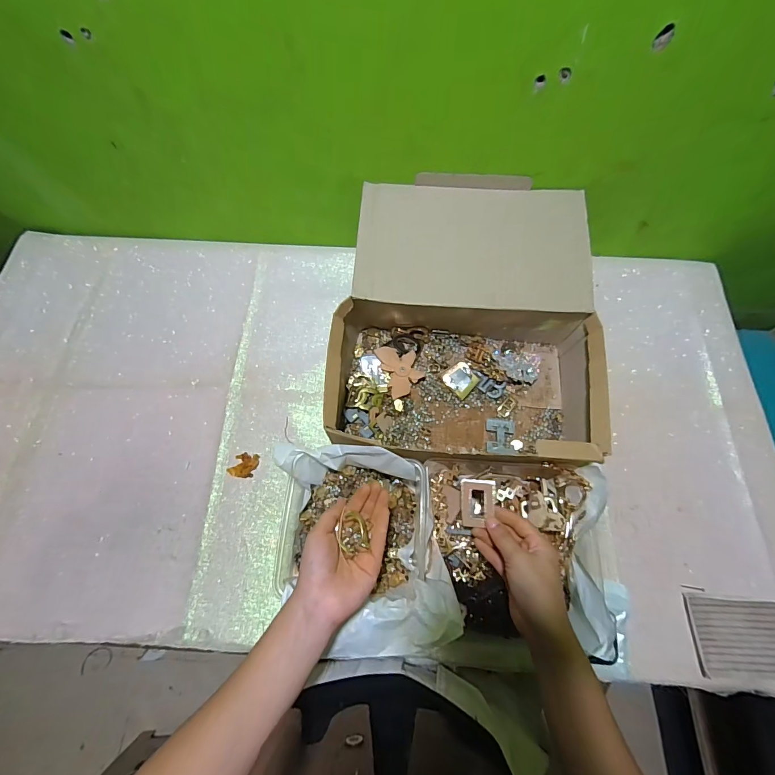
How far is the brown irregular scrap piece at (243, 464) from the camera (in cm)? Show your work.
Endpoints: (228, 467), (257, 467)
True size ≈ 4.1 cm
Size in pixels = 257 - 228 = 29 px
Focal length ≈ 380 px
Distance from the camera = focal length * true size / size in pixels = 380 * 4.1 / 29 = 53.7 cm
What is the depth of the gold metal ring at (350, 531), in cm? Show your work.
Endpoints: (352, 511), (352, 558)
True size ≈ 4.9 cm
Size in pixels = 558 - 511 = 47 px
Distance from the camera = focal length * true size / size in pixels = 380 * 4.9 / 47 = 39.6 cm
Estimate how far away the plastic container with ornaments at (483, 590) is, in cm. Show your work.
Endpoints: (591, 465), (592, 663)
True size ≈ 23.6 cm
Size in pixels = sqrt((592 - 591)^2 + (663 - 465)^2) = 198 px
Distance from the camera = focal length * true size / size in pixels = 380 * 23.6 / 198 = 45.3 cm
